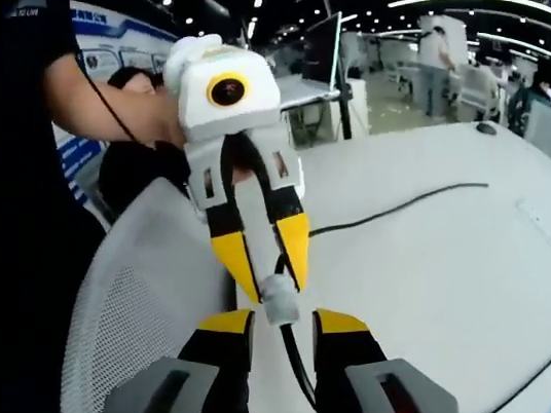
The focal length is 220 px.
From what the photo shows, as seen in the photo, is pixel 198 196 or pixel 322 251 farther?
pixel 322 251

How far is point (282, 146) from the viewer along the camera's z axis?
16.1 centimetres

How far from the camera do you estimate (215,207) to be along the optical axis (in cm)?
14.8

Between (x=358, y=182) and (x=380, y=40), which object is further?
(x=380, y=40)

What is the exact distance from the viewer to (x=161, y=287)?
0.743 feet

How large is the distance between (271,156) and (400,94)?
4681mm

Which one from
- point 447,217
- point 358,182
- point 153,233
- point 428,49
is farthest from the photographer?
point 428,49

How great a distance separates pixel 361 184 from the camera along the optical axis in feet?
1.367

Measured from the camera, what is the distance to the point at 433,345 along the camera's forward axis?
154 millimetres

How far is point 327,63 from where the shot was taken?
1.605ft

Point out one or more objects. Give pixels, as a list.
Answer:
- mesh chair (132,289)
- cable gland (279,302)

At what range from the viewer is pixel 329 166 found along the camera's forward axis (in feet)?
1.632

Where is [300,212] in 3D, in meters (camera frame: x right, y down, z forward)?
(0.017, 0.004, 0.143)

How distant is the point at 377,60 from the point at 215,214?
573.8 cm

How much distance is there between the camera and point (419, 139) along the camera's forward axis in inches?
20.89

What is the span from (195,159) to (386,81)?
5.039 metres

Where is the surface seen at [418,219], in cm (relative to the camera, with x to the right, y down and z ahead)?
(23.8, 2.1, 30.5)

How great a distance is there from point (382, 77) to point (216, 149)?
522.6cm
